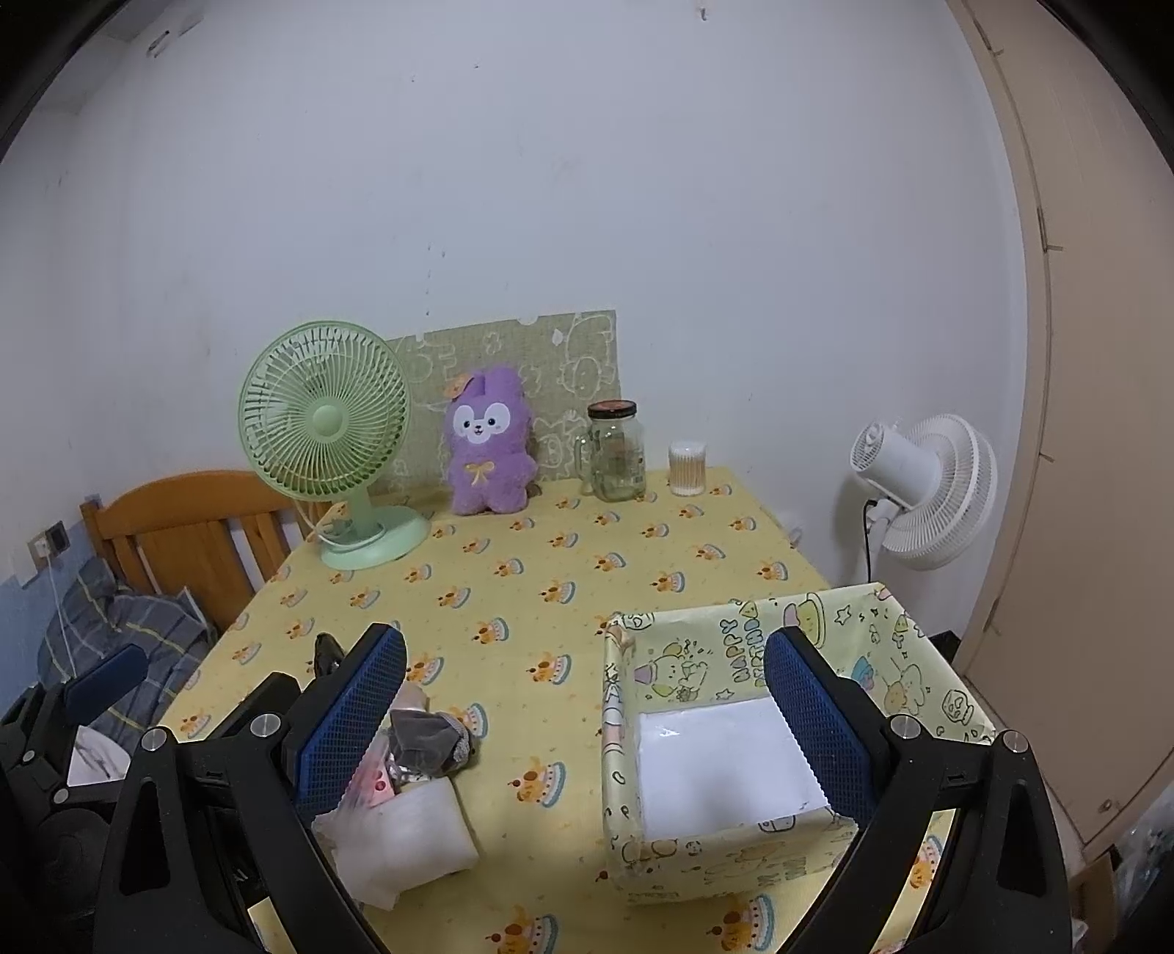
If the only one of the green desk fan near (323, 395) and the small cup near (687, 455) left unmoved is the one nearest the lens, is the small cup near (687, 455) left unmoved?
No
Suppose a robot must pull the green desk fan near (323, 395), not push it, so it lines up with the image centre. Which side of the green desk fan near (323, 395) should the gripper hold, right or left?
Right
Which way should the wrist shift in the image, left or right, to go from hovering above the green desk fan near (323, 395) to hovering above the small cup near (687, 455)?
Right
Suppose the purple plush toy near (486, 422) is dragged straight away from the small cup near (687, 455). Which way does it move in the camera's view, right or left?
Left
